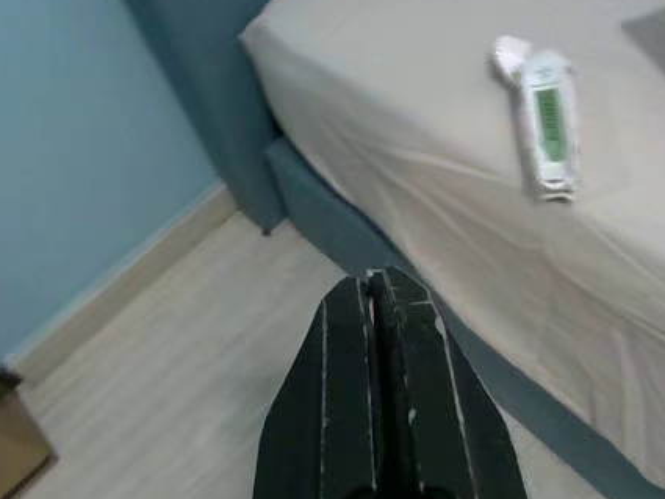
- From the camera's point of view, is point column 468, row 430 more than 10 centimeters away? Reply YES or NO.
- NO
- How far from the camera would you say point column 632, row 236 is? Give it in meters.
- Point column 632, row 236 sits about 0.43 meters away.
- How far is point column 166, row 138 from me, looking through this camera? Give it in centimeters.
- 88 centimeters from the camera.
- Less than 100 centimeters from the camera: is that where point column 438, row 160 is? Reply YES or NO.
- YES
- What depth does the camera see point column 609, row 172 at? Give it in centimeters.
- The depth is 46 centimeters.
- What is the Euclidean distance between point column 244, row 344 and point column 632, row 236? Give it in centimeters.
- My estimate is 64 centimeters.
